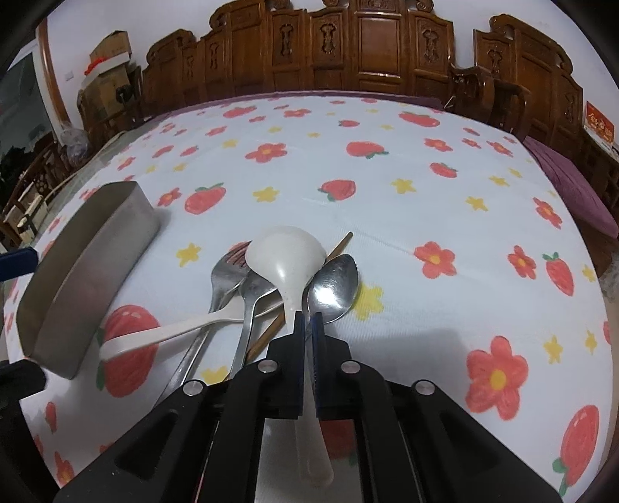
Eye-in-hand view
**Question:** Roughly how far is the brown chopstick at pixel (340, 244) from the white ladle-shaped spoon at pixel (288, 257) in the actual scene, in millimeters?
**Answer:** 48 mm

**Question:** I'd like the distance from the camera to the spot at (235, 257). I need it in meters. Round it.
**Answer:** 0.16 m

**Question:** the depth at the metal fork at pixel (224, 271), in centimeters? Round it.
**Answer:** 15 cm

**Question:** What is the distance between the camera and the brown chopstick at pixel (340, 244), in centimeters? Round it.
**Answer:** 17 cm

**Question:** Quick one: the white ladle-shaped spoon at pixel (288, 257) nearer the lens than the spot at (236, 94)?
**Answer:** Yes

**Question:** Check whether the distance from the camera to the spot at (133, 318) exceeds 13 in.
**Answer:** No

